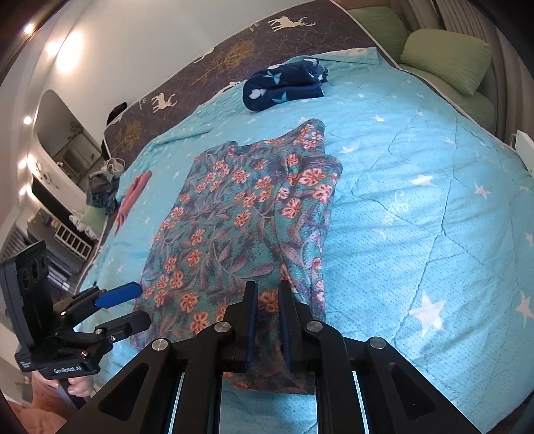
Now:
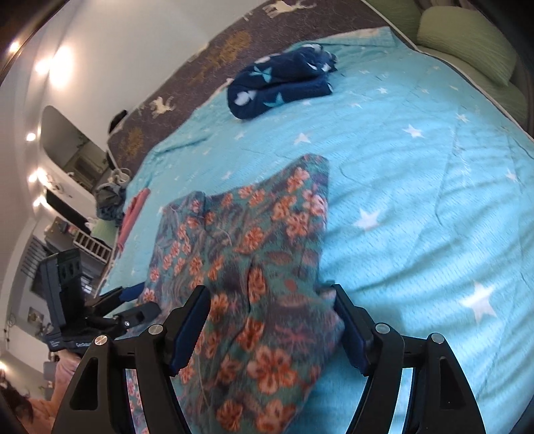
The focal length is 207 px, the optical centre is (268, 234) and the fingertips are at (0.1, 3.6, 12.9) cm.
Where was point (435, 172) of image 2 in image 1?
[389, 134]
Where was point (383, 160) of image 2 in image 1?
[356, 129]
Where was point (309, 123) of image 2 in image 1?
[307, 112]
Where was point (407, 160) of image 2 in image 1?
[371, 129]
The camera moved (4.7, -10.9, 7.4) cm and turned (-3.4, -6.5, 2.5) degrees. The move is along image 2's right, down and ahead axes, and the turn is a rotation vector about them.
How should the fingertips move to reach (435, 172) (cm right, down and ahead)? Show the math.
Match in image 1: (389, 134)
Lens distortion: too large to triangulate
Estimated depth ≈ 12.6 cm
Right of the camera ≈ 14.1 cm
Down from the camera ≈ -5.3 cm
Offset = (right, down, depth) − fingertips = (14.1, -5.3, 12.6) − (0.1, 3.6, 12.9) = (14.0, -8.9, -0.3) cm
If I closed now, would that point be between the fingertips? no
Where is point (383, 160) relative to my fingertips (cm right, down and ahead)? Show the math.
Match in image 1: (356, 129)
Lens distortion: too large to triangulate
Estimated depth ≈ 15.6 cm
Right of the camera ≈ 10.3 cm
Down from the camera ≈ -6.7 cm
Offset = (right, down, depth) − fingertips = (10.3, -6.7, 15.6) − (0.1, 3.6, 12.9) = (10.2, -10.3, 2.7) cm
If I closed now, would that point be between the fingertips? no
